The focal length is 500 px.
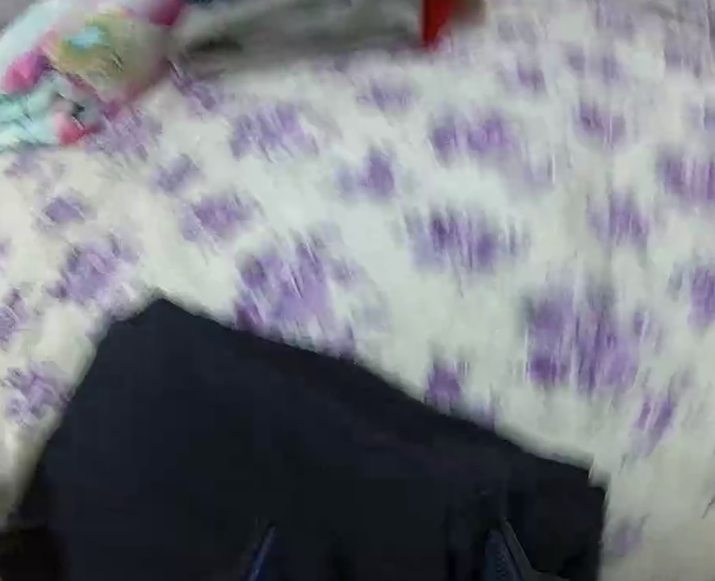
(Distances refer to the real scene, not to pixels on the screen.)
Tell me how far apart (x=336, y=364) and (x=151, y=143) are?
298 millimetres

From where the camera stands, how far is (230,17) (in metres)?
0.39

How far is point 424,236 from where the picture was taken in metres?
0.26

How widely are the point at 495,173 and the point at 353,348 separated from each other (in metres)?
0.14

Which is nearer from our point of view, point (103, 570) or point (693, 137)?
point (103, 570)

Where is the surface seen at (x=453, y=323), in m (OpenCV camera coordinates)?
(0.045, 0.015, 0.229)

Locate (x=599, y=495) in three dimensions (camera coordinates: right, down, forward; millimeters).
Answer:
(94, 76, 163)

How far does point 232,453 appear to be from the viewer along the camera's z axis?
18.9 cm

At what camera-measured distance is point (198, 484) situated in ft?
0.61

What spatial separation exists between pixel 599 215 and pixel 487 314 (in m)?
0.10

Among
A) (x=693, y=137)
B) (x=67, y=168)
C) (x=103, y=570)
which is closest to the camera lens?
(x=103, y=570)

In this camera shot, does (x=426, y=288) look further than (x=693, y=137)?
No

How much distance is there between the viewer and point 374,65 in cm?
40.0

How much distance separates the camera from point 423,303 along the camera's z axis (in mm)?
239

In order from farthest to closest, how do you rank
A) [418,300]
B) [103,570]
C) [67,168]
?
[67,168] → [418,300] → [103,570]

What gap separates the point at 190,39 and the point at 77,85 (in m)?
0.11

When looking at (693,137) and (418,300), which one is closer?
(418,300)

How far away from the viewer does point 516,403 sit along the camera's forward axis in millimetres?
201

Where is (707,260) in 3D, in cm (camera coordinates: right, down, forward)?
(19.3, -2.8, 22.8)

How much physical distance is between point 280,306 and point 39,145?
0.42 m

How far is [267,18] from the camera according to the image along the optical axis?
15.54 inches

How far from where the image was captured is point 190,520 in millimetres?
177

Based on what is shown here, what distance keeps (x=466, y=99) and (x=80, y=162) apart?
13.07 inches
